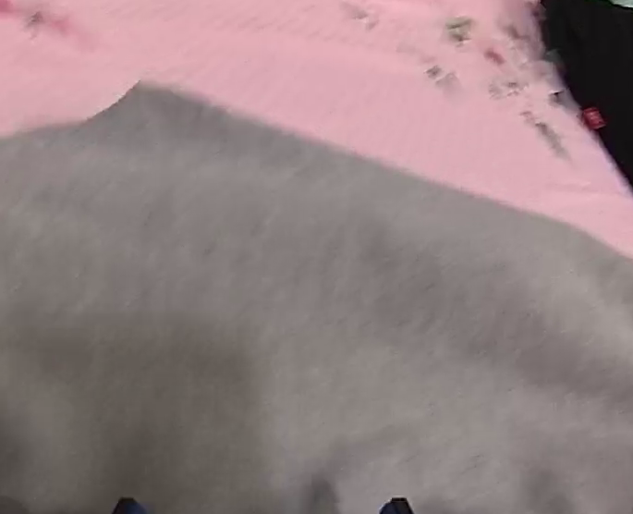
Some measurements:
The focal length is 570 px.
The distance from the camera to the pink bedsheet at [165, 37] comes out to 28.6 centimeters.
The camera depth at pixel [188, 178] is 19.5 centimeters.
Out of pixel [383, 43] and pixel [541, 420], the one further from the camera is pixel [383, 43].
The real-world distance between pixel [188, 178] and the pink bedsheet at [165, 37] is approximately 13.5 centimeters.
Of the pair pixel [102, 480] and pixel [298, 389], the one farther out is pixel [298, 389].
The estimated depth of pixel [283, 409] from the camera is 16.2 centimeters.
